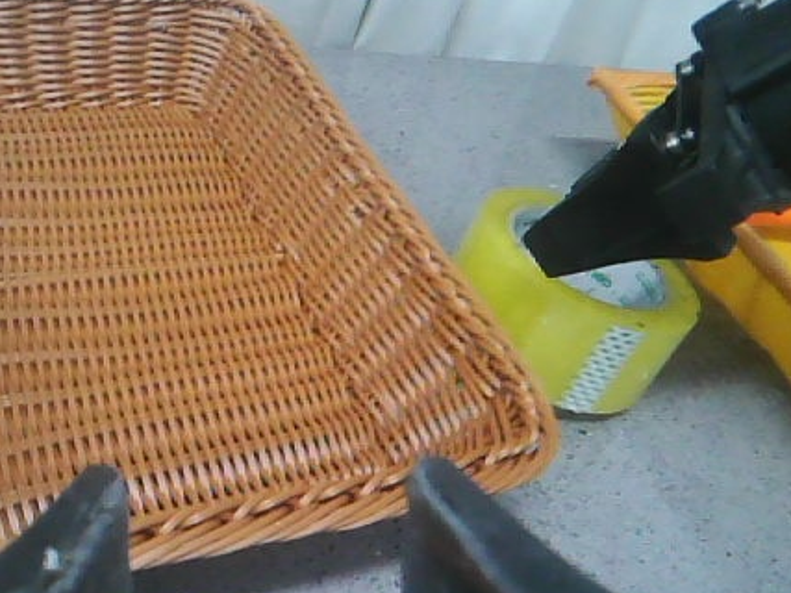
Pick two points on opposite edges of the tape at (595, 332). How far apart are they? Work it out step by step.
True size: about 9.8 cm
Opposite edges: (462, 243), (662, 364)
Apparent size = sqrt((662 - 462)^2 + (364 - 243)^2) = 234 px
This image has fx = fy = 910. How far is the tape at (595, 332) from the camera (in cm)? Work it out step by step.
Distance = focal length * true size / apparent size = 910 * 9.8 / 234 = 38.1 cm
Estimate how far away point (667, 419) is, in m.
0.433
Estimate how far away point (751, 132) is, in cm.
29.2
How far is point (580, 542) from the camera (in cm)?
36.7
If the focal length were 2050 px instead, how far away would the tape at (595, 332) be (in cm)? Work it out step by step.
Distance = focal length * true size / apparent size = 2050 * 9.8 / 234 = 85.9 cm
